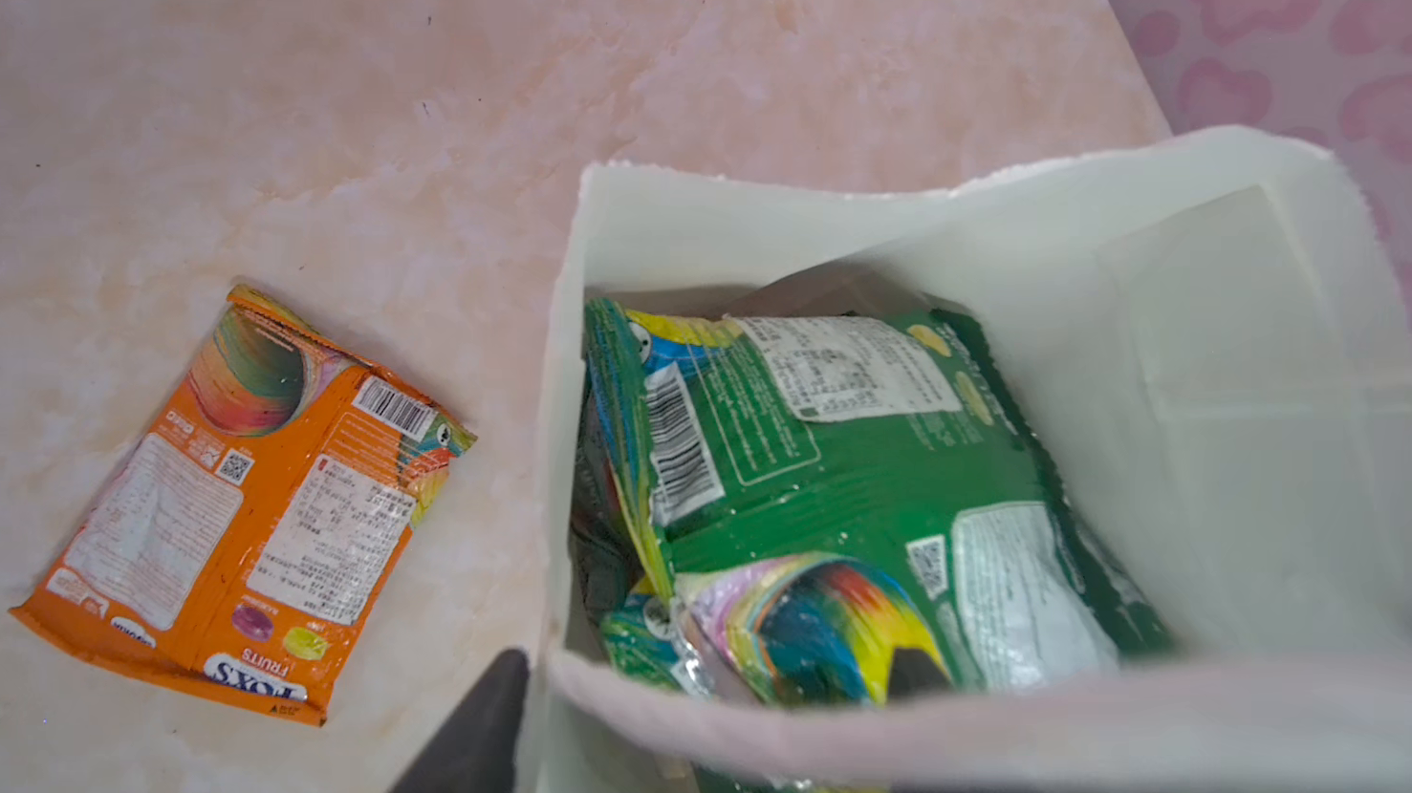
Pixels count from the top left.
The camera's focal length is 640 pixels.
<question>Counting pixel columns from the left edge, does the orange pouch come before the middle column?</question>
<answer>yes</answer>
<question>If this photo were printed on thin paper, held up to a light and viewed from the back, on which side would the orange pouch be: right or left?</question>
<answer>right</answer>
